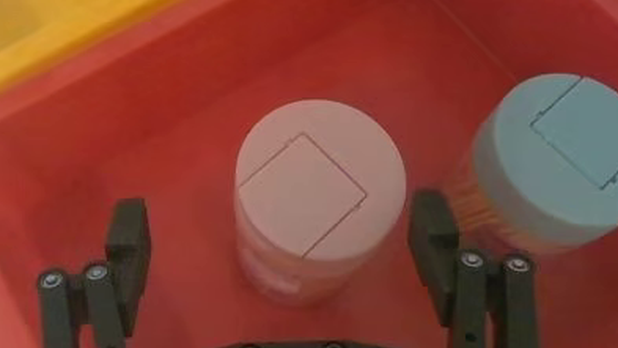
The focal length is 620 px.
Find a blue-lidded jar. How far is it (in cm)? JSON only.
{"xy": [566, 170], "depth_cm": 17.7}
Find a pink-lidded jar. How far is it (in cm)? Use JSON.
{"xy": [315, 218], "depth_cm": 17.0}
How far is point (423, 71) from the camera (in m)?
0.28
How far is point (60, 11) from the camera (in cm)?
29.6
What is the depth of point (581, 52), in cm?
24.0
